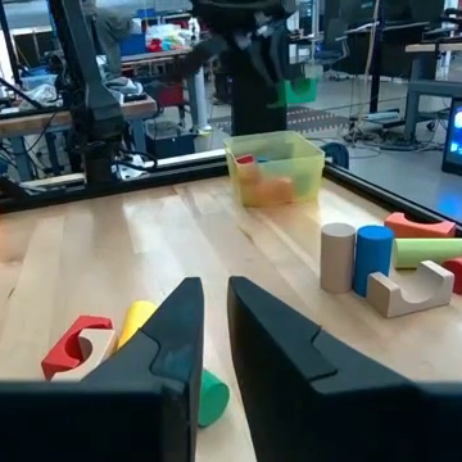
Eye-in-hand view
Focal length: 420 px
**How deep is the blue cylinder at column 375, row 236 relative to the fingertips, in the gripper's pointing direction? Answer in a sentence.**
Depth-wise, along the approach, the blue cylinder at column 375, row 236 lies in front of the fingers by 0.243 metres.

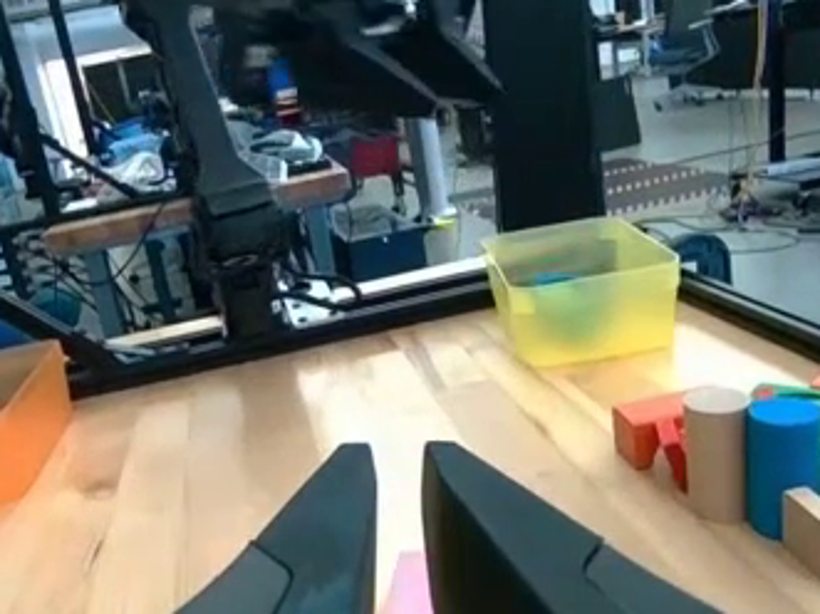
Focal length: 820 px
**How deep is the blue cylinder at column 781, row 417 relative to the fingertips, in the gripper's pointing direction? Answer in a sentence.**
Depth-wise, along the approach, the blue cylinder at column 781, row 417 lies in front of the fingers by 0.233 metres.

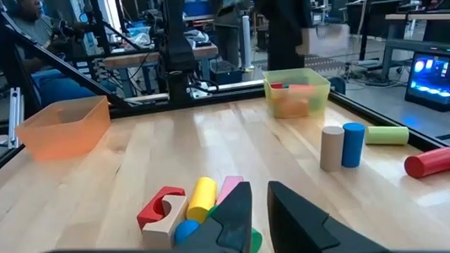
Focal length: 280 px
**How deep is the blue bar block at column 355, row 130 relative to the fingertips, in the gripper's pointing direction? Answer in a sentence.**
Depth-wise, along the approach, the blue bar block at column 355, row 130 lies in front of the fingers by 0.269 metres.

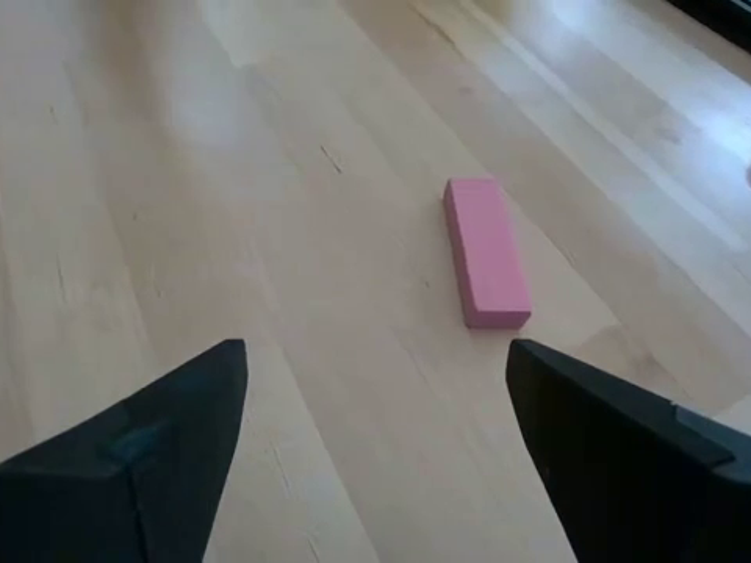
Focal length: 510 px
**How deep is the pink block at column 485, row 257 relative to the fingertips, in the gripper's pointing direction? Answer in a sentence.**
Depth-wise, along the approach, the pink block at column 485, row 257 lies in front of the fingers by 0.114 metres.

